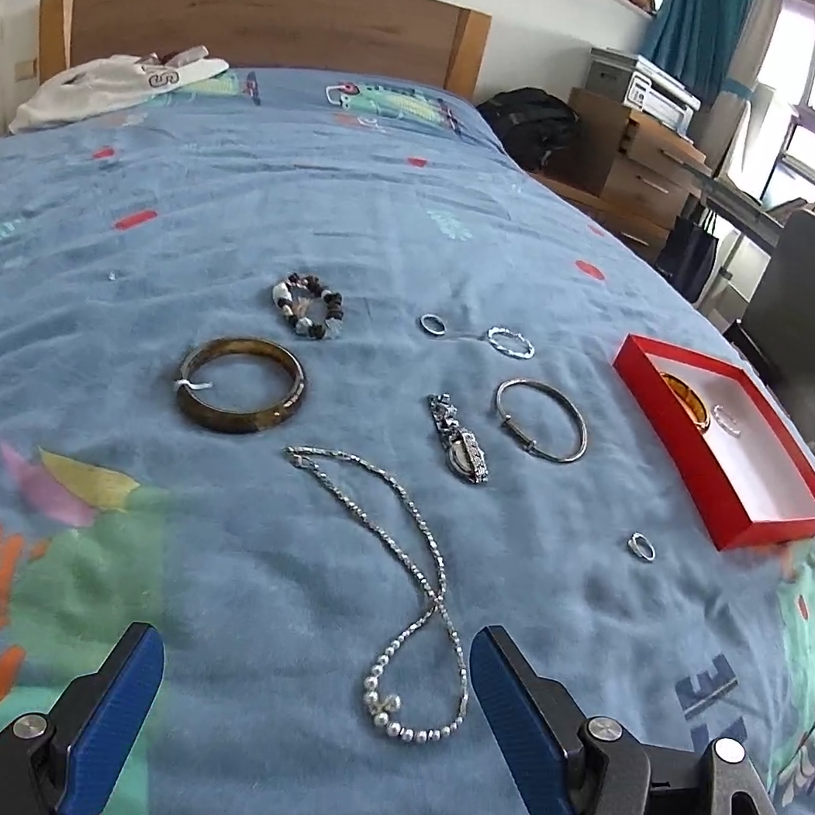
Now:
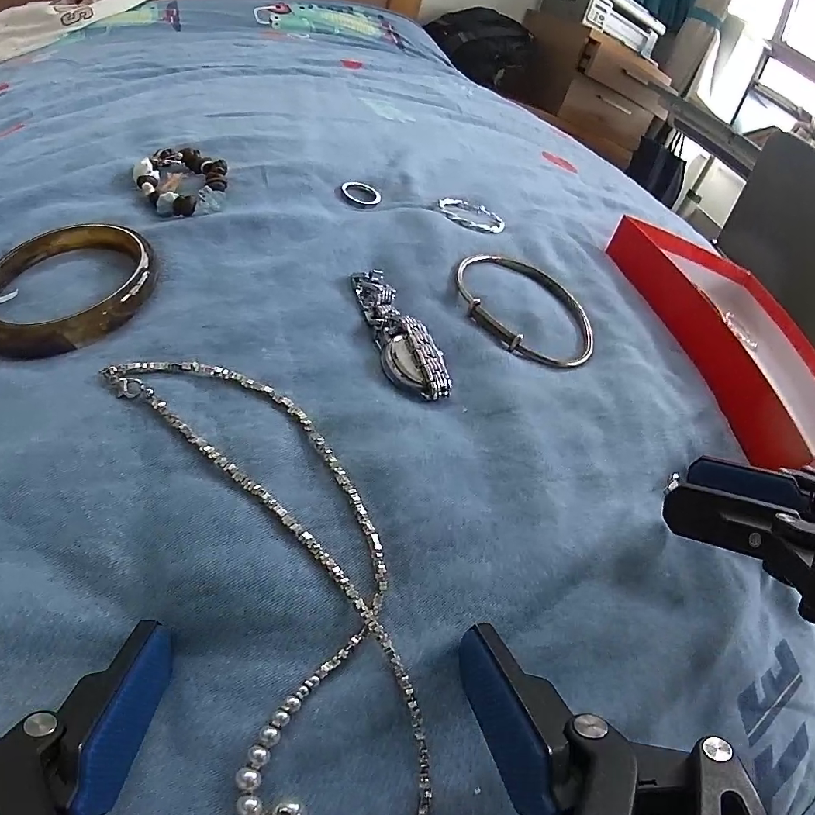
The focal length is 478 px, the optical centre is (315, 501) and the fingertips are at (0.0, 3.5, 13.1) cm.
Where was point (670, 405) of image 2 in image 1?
[638, 486]
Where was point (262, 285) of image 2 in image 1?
[373, 401]
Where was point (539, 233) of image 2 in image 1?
[559, 356]
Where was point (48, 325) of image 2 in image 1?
[243, 414]
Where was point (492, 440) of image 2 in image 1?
[509, 508]
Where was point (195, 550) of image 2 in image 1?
[344, 557]
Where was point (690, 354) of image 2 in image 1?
[667, 446]
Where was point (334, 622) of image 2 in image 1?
[418, 603]
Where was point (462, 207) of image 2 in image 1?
[505, 335]
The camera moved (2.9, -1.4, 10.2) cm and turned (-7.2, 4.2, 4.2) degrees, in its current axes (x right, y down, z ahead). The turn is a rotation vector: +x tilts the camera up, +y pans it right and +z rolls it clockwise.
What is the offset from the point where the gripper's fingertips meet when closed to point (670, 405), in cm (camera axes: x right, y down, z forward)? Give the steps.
In image 1: (638, 486)
Lens distortion: large, but it has little effect on this depth
Without the rotation = (638, 486) rotated by (7.2, -4.2, -4.2) degrees = (589, 406)
Shift in x = 589 − 670 = -81 px
Pixels from centre = 589 − 315 = 274 px
Depth = (focal length × move right − pixels from centre × move ahead) ÷ shift = (478 × 2.9 − 274 × 10.2) ÷ (-81) = (1386.2 − 2794.8) ÷ (-81) = -1408.6 ÷ (-81) = 17.4 cm
Right of the camera ≈ 16.5 cm
Down from the camera ≈ -4.5 cm
Offset = (right, down, depth) − fingertips = (16.5, -4.5, 17.4) − (0.0, 3.5, 13.1) = (16.5, -8.0, 4.3) cm
If I closed now, would that point be between the fingertips? no
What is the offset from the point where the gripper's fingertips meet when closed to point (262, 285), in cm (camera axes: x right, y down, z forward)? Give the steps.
In image 1: (373, 401)
Lens distortion: too large to triangulate
Depth ≈ 16.6 cm
Right of the camera ≈ -2.0 cm
Down from the camera ≈ -8.1 cm
Offset = (right, down, depth) − fingertips = (-2.0, -8.1, 16.6) − (0.0, 3.5, 13.1) = (-2.0, -11.6, 3.5) cm
If I closed now, would that point be between the fingertips? no
